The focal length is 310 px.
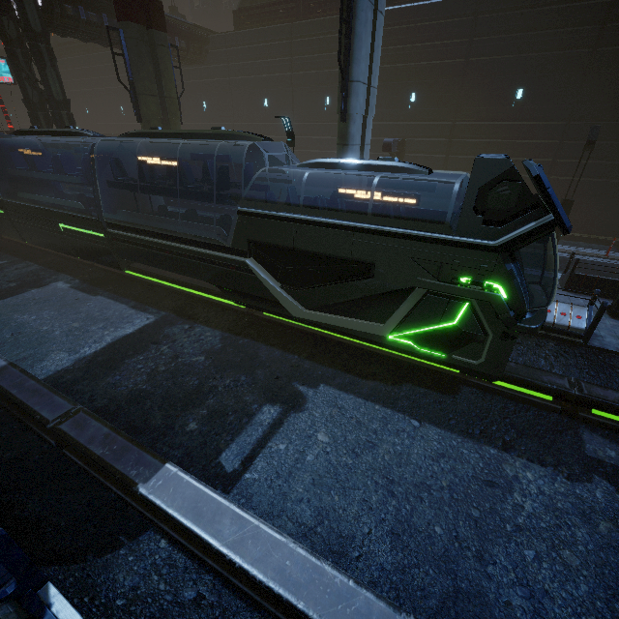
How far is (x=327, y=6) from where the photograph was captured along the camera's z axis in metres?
20.6

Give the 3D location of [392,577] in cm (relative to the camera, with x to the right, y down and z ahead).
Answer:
(131, 426, 492)

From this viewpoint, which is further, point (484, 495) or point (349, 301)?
point (349, 301)

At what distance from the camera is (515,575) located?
16.3ft

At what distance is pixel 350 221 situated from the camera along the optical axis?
7184 millimetres

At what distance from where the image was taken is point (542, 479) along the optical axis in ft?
21.0

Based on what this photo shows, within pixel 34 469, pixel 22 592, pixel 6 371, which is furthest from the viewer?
pixel 6 371

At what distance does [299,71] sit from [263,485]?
26867mm

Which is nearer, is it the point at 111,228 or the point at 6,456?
the point at 6,456

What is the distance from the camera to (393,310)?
8.12 m

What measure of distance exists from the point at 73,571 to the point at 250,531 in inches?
97.9

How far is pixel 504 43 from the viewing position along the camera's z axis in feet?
56.2

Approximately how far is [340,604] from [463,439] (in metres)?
4.53

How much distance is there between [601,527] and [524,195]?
20.6 ft

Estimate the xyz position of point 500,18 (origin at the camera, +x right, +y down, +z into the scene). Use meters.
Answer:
(10.39, -15.80, 16.83)

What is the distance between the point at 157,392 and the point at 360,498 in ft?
19.1

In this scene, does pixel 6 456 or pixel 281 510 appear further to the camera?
pixel 6 456

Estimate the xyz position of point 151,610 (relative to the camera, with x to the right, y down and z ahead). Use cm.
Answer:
(-217, 413, 424)

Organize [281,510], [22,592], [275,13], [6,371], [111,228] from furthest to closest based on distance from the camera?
1. [275,13]
2. [111,228]
3. [6,371]
4. [281,510]
5. [22,592]

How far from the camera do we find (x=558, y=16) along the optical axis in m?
15.8

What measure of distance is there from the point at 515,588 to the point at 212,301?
1156 centimetres

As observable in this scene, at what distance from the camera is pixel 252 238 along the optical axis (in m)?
8.71

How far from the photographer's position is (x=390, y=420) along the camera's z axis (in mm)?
7664
